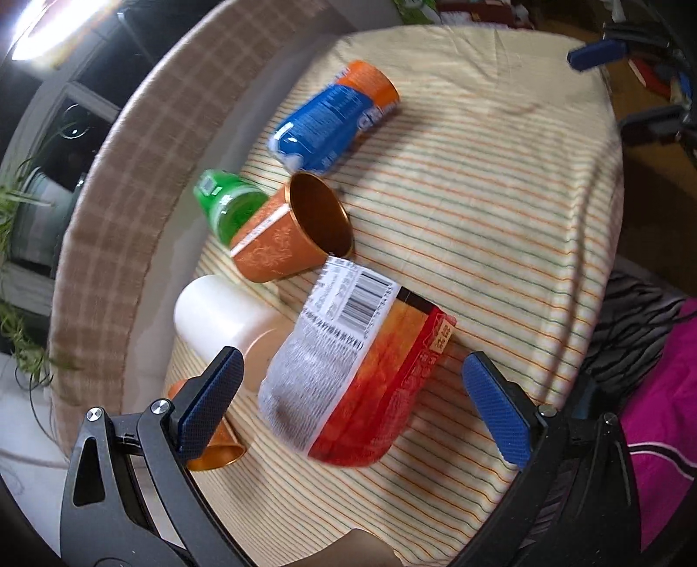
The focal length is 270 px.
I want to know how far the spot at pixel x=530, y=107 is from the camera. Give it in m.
0.162
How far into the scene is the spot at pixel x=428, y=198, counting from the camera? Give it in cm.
19.3
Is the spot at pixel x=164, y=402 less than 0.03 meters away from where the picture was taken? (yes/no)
no
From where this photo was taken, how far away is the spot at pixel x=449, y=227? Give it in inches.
7.1
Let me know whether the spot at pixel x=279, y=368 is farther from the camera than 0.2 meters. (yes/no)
no
